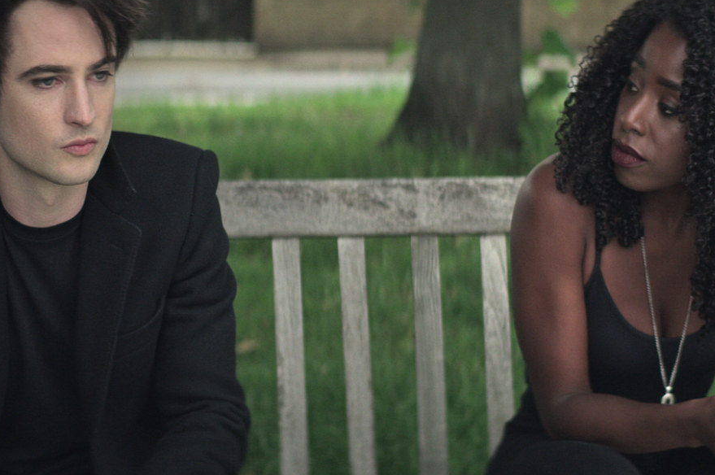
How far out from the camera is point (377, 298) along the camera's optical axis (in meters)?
4.58

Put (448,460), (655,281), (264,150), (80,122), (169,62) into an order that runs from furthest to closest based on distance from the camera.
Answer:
(169,62)
(264,150)
(448,460)
(655,281)
(80,122)

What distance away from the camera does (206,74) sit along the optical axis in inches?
674

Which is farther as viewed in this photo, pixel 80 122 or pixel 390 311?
pixel 390 311

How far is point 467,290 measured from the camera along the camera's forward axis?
4.79m

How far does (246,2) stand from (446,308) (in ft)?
56.2

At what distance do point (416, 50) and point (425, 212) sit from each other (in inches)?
167

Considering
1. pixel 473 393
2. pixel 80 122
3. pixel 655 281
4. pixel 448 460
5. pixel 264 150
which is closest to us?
pixel 80 122

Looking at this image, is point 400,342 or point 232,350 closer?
point 232,350

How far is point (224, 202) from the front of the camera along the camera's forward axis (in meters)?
2.92

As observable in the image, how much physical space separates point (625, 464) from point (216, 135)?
17.6 ft

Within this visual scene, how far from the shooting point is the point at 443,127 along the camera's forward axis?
6.63m

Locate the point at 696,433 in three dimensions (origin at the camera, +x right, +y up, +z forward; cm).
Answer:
(62, -36, 228)

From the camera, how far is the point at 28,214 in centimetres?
227

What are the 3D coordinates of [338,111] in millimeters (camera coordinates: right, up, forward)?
(-139, 931, 9148)

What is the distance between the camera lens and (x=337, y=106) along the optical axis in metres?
9.70

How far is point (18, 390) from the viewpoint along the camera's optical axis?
2256 mm

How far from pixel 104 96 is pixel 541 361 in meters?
1.01

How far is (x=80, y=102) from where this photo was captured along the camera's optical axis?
2136mm

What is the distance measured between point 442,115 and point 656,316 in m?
4.17

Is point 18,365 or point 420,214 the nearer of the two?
point 18,365

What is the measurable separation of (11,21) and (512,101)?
478 centimetres

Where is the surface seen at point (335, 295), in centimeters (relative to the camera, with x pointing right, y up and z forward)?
(-8, -22, 471)
